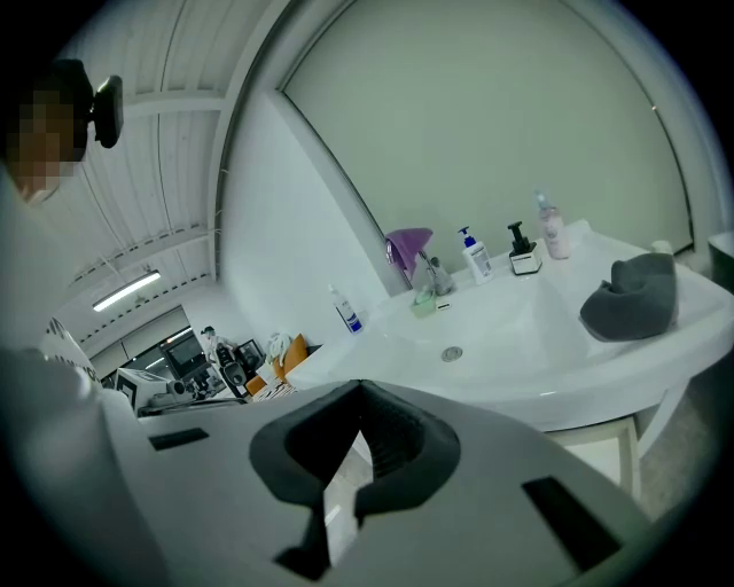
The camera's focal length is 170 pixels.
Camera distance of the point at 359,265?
80.8 centimetres
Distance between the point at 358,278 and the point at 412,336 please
39.4 centimetres
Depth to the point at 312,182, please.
75.3 centimetres
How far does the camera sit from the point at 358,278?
84.7 centimetres
